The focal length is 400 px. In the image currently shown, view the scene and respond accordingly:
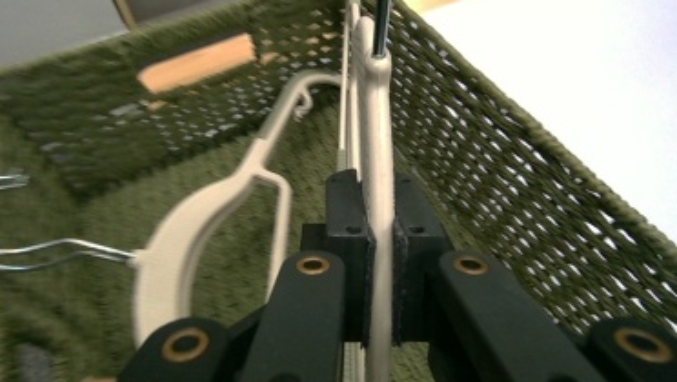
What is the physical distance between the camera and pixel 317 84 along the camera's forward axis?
13.35 inches

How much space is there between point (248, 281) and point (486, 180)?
17.3 cm

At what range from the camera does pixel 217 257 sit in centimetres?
28.2

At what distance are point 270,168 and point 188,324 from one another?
0.265m

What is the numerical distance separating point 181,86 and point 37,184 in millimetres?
110

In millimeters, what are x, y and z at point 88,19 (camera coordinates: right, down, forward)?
(-767, -527, 1163)

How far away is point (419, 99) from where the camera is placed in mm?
283

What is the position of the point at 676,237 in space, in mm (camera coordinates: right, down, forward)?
(257, 35, 308)

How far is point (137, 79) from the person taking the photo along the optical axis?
0.257 meters

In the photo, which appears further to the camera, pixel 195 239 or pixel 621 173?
pixel 621 173

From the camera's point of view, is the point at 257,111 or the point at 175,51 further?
the point at 257,111

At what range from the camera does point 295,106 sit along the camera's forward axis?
304mm

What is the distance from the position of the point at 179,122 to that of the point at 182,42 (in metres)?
0.068

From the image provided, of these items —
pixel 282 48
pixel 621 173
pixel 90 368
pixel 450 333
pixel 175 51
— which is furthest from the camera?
pixel 621 173

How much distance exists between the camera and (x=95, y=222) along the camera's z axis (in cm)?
29.0

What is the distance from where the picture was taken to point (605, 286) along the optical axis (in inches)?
8.17

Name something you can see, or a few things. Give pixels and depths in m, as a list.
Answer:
- green woven basket (523, 188): 0.229 m

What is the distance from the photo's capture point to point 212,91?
0.297 meters
